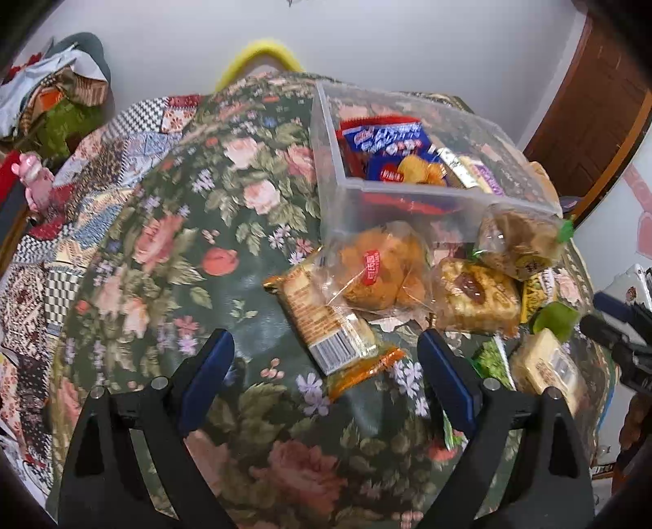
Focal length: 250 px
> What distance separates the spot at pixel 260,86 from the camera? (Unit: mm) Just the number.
371
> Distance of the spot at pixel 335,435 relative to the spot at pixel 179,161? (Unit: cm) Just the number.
30.1
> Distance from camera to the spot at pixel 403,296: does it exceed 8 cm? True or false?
True
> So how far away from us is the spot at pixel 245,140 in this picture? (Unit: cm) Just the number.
24.5
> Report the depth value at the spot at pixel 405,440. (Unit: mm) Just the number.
120
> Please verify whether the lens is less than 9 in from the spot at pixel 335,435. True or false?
True
